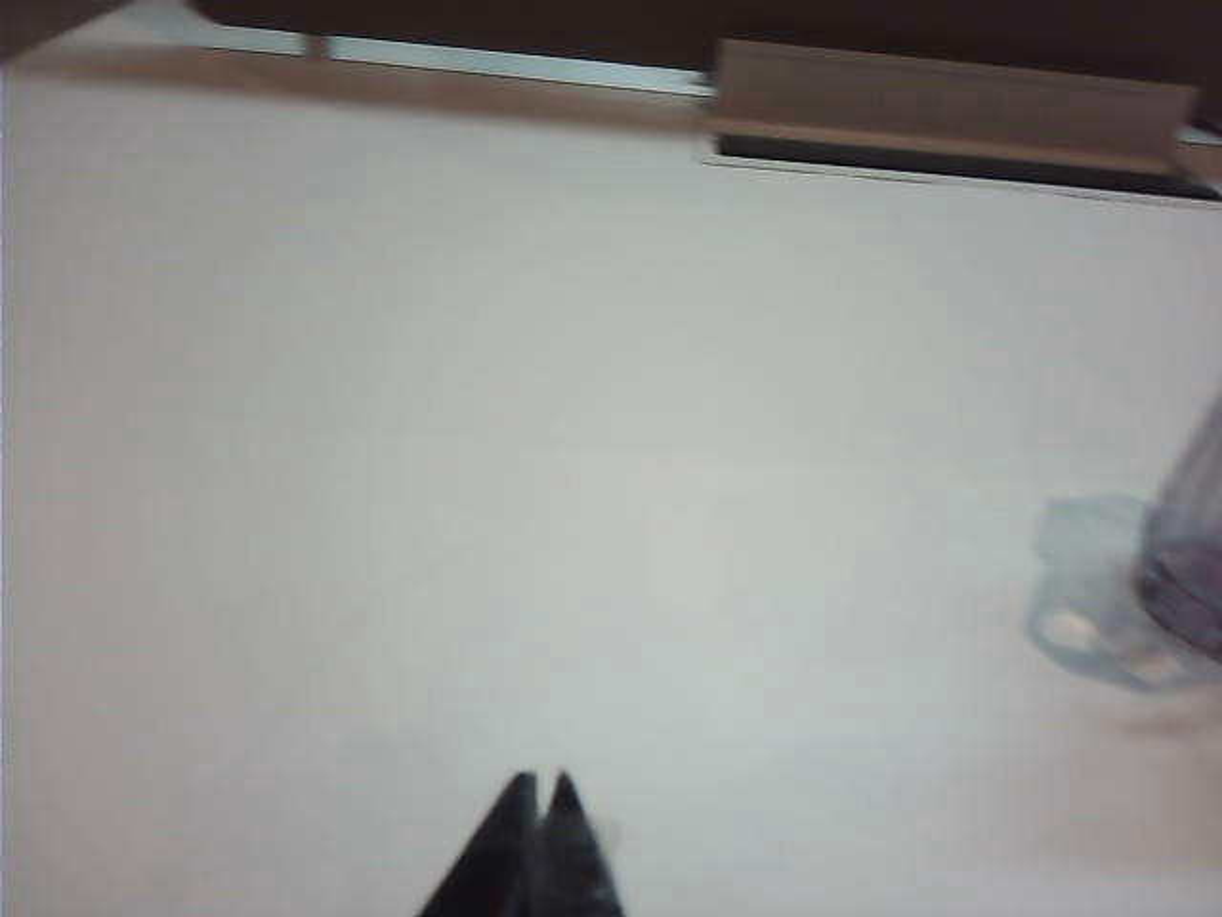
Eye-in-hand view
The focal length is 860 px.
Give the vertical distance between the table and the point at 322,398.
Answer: The point at 322,398 is 0.0 inches above the table.
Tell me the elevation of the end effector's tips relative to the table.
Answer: The fingertips are 4.6 inches off the table.
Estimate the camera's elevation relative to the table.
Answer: The camera is 8.2 inches above the table.
